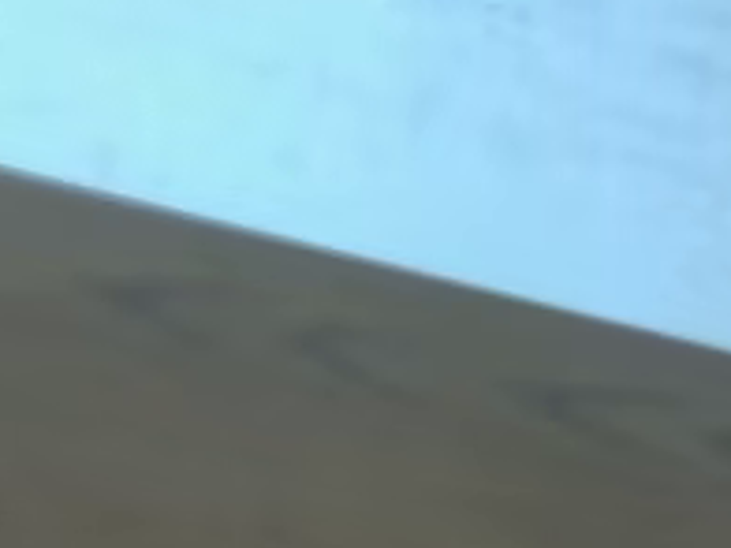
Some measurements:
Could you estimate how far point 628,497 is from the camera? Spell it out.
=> fifty-one centimetres
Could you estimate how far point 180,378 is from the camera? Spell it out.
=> forty-nine centimetres
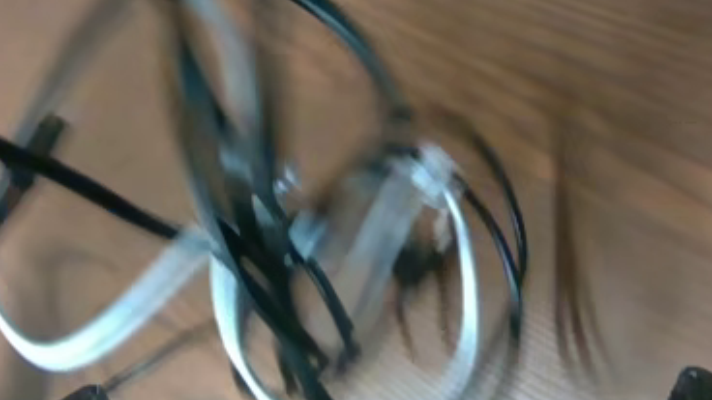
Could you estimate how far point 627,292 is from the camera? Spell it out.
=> twenty-seven centimetres
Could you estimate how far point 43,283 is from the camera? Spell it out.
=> fifty centimetres
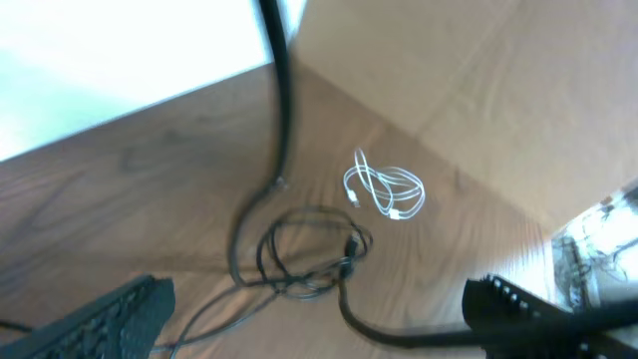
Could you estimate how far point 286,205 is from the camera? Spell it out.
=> fifty-three centimetres
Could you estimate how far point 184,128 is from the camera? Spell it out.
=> fifty-six centimetres
